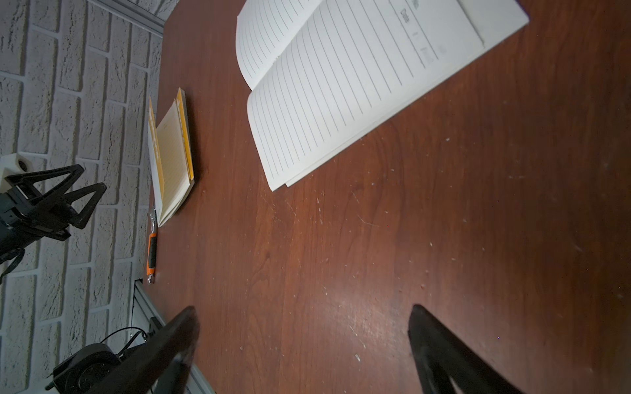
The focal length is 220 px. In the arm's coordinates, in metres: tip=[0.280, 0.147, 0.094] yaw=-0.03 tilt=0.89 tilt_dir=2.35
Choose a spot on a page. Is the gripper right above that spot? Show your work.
Page: pixel (270, 21)
Going straight down, the gripper lands at: (387, 280)
Error right in the picture: about -0.127 m
Error up in the picture: about 0.257 m
Picture right, in the arm's axes = (cos(yaw), sin(yaw)) = (cos(-0.03), sin(-0.03)) = (1.000, -0.030)
Picture up, in the arm's axes = (-sin(yaw), cos(yaw)) = (0.030, 1.000)
Move = error right * picture right + error up * picture up = -0.127 * (1.000, -0.030) + 0.257 * (0.030, 1.000) = (-0.119, 0.261) m
New position = tip + move = (0.280, 0.147) + (-0.119, 0.261) = (0.161, 0.408) m
Distance to move = sqrt((-0.119)^2 + 0.261^2) = 0.287 m
Lined up (within 0.02 m)? 0.287 >= 0.02, so no
